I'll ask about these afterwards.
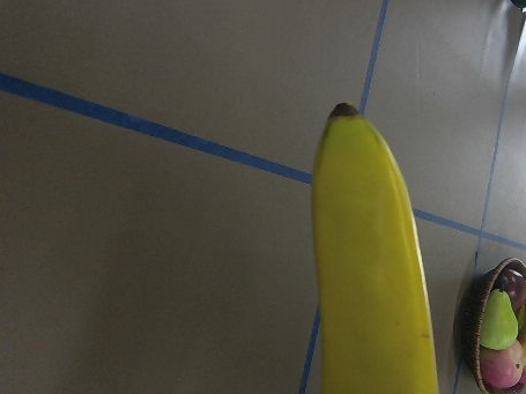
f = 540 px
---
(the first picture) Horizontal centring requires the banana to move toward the left.
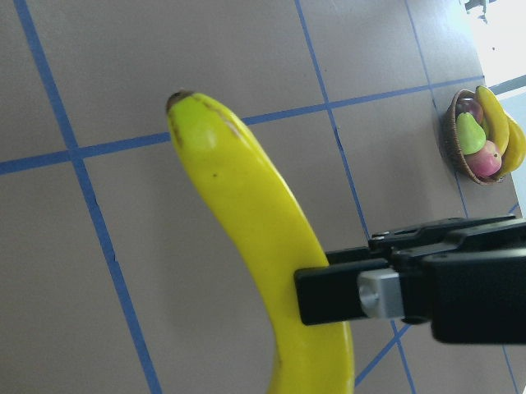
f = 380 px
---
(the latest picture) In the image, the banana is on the right.
